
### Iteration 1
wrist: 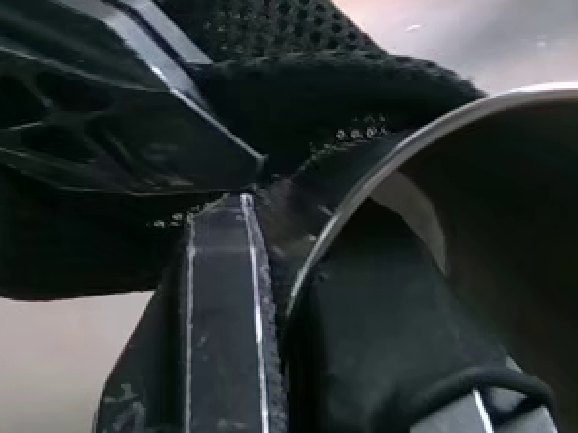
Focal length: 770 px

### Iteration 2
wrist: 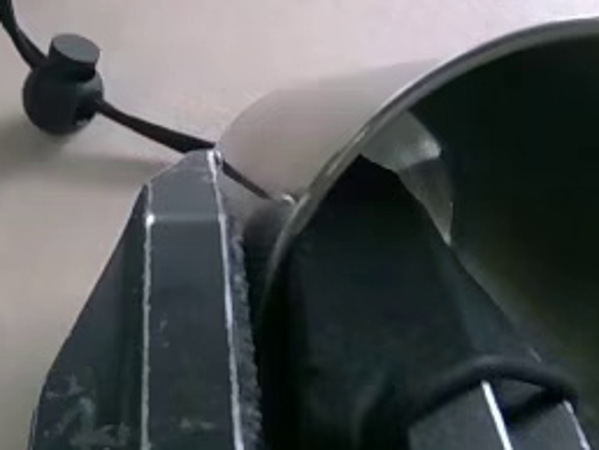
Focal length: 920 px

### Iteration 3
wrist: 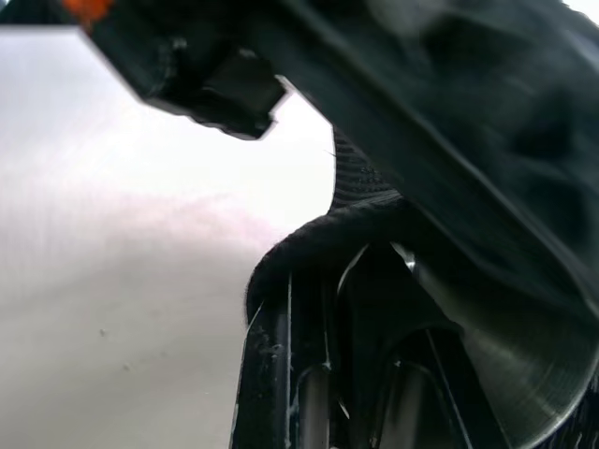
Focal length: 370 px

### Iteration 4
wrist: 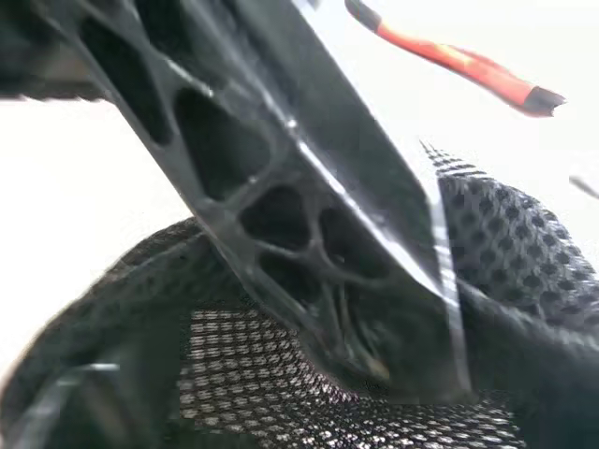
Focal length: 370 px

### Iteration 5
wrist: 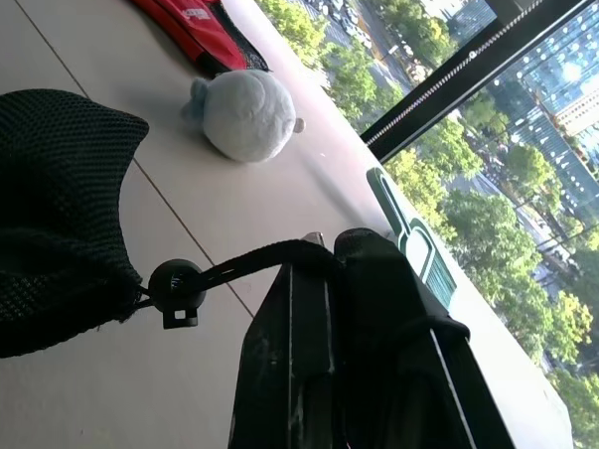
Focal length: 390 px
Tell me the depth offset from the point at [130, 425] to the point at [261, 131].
15.9 cm
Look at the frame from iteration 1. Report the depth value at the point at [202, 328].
6.3 cm
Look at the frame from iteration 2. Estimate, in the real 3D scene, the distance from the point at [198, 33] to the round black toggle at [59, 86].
4.5 cm
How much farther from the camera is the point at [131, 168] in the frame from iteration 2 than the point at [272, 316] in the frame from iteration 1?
11.2 cm
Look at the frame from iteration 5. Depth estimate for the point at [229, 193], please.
33.0 cm
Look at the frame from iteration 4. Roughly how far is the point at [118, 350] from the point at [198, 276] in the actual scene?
1.8 cm
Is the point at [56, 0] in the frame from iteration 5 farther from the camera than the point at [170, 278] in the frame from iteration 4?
yep
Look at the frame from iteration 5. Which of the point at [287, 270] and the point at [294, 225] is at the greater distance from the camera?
the point at [294, 225]
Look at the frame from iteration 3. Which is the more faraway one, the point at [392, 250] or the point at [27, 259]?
the point at [27, 259]
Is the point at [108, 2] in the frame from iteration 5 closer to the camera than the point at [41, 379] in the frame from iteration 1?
nope
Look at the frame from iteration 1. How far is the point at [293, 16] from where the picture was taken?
12.9 cm
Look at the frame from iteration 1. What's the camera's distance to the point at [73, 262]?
13.7 cm
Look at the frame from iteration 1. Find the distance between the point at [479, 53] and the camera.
26.8 cm
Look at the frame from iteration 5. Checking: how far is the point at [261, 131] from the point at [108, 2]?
19.1 cm
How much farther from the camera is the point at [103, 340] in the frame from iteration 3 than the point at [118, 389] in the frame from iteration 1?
8.2 cm
